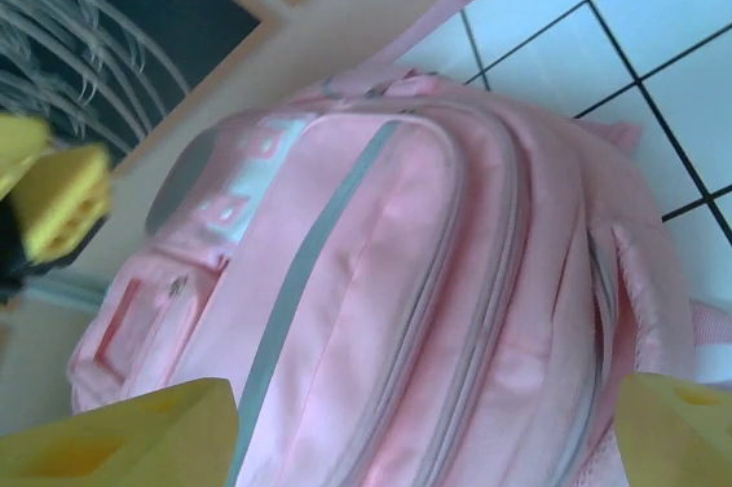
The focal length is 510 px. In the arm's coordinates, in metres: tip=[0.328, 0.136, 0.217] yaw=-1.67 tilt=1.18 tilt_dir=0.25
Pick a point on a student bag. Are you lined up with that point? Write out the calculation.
Student bag: at (426, 286)
Spot straight below the gripper: (720, 486)
Gap right in the image ≈ -0.068 m
Gap up in the image ≈ 0.077 m
Image right, in the arm's axes = (cos(yaw), sin(yaw)) = (cos(-1.67), sin(-1.67)) = (-0.099, -0.995)
Image up, in the arm's axes = (-sin(yaw), cos(yaw)) = (0.995, -0.099)
Move = gap right · image right + gap up · image up = -0.068 · (-0.099, -0.995) + 0.077 · (0.995, -0.099) = (0.083, 0.060) m
New position = tip + move = (0.328, 0.136) + (0.083, 0.060) = (0.411, 0.196) m
Length of the move = √(0.083² + 0.060²) = 0.102 m
Lined up (within 0.02 m)? 0.102 ≥ 0.02, so no
